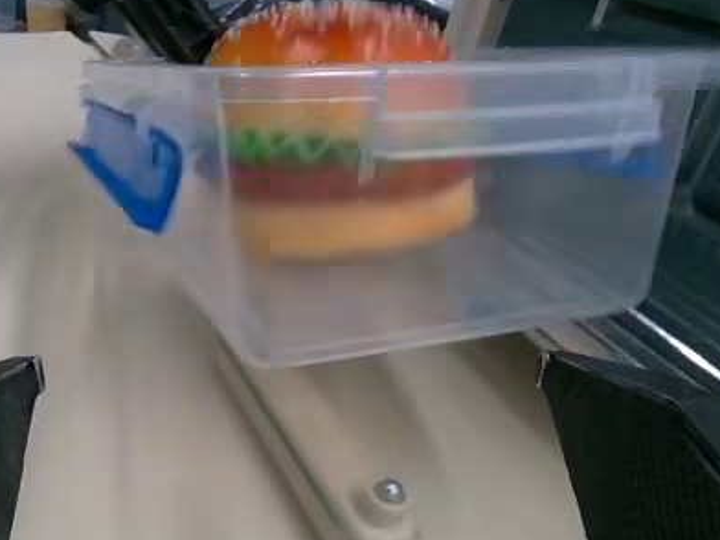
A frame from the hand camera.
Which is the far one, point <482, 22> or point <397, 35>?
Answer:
Looks like point <482, 22>.
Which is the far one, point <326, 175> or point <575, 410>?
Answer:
Looks like point <326, 175>.
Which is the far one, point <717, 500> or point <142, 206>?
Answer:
Looks like point <142, 206>.
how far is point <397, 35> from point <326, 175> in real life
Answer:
About 7.1 cm, straight-line.
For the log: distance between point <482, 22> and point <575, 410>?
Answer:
28.5 cm
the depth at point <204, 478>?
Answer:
The depth is 22.3 cm.
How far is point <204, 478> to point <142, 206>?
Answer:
approx 9.1 cm
